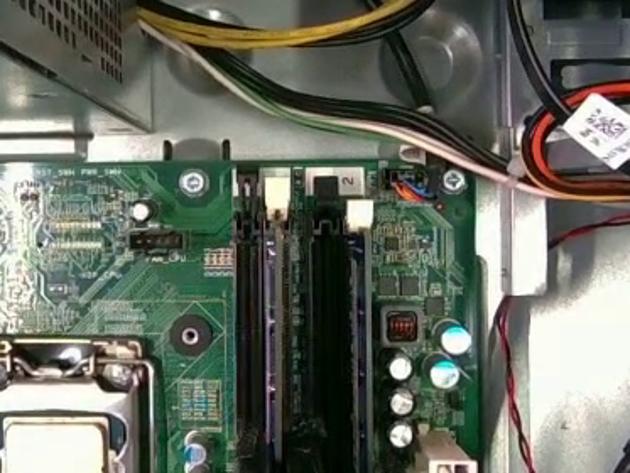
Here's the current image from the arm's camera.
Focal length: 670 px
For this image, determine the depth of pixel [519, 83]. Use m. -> About 0.196 m from the camera.
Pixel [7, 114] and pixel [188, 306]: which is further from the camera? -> The farther one is pixel [188, 306].
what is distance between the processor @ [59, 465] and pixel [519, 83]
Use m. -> 0.168 m
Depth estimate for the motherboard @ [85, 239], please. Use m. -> Around 0.185 m.
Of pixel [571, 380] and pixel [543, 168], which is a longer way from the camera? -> Probably pixel [571, 380].
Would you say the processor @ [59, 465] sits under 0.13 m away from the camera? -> no
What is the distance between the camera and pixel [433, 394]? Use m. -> Looks like 0.187 m.
